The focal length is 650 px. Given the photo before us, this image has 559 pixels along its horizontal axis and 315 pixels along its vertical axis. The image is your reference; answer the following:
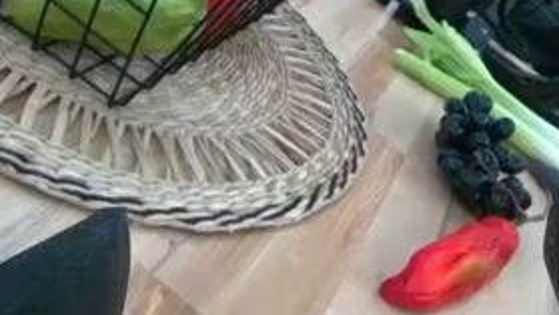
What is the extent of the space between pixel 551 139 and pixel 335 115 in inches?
10.96

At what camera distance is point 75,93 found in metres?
0.33

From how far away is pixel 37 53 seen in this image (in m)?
0.34

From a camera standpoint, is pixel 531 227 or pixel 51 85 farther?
pixel 531 227

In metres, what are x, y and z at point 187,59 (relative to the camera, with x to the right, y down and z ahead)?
(-0.056, -0.059, 0.389)

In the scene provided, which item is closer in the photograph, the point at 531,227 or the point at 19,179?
the point at 19,179

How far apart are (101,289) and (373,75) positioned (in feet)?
1.65

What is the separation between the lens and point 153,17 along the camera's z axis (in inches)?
12.93

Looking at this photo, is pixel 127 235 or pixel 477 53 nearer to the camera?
pixel 127 235

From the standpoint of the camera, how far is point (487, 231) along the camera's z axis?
40.7 centimetres

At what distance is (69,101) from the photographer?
0.33 metres

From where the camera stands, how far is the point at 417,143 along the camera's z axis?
52.6cm

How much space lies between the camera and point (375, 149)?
1.569 ft

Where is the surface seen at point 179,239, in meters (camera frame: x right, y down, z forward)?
(-0.047, 0.038, 0.305)

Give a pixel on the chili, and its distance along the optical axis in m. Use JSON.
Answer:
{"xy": [453, 265], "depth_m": 0.365}

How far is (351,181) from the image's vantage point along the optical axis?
41.9 cm

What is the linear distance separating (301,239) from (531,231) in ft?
0.83

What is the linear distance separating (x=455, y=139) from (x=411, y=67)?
0.14 m
